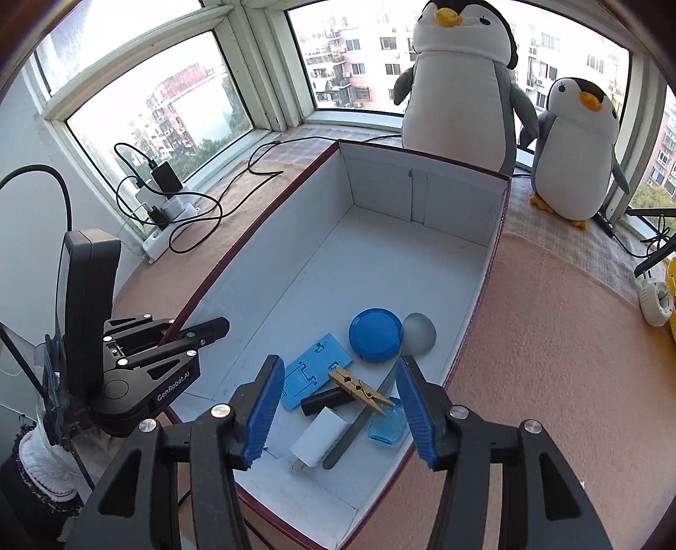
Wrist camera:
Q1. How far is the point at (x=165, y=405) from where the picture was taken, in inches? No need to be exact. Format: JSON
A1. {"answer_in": 5}

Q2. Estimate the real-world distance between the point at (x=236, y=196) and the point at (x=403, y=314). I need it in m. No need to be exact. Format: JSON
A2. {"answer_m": 0.36}

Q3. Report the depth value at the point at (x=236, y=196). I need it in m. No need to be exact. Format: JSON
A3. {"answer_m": 0.43}

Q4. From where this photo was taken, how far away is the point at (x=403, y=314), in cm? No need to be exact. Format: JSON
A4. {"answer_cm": 25}

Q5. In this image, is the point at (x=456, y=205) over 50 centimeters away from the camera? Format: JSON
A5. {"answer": false}

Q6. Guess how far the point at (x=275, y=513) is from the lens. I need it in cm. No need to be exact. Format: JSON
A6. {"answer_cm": 11}

